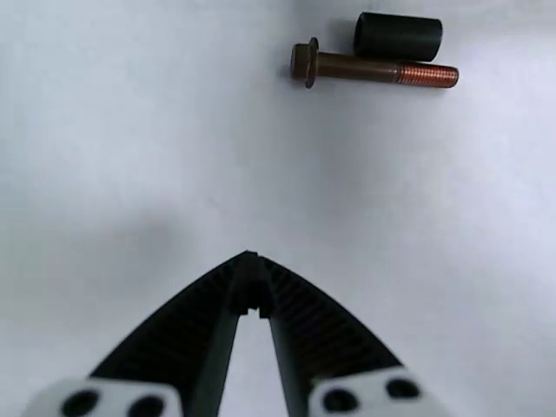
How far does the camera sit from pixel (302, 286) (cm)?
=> approx. 11.7 cm
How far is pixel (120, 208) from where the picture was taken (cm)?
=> approx. 16.7 cm
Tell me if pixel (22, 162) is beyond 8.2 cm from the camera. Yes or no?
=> yes
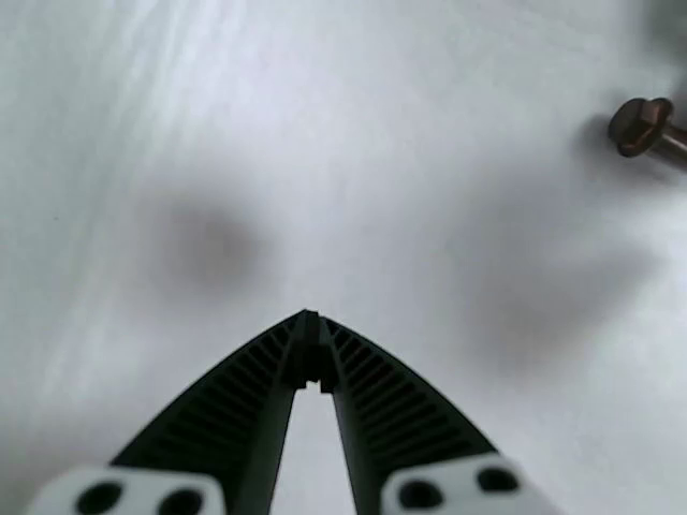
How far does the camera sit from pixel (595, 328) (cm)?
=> approx. 16.6 cm
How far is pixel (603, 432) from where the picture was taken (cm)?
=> approx. 16.6 cm
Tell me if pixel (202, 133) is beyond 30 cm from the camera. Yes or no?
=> no
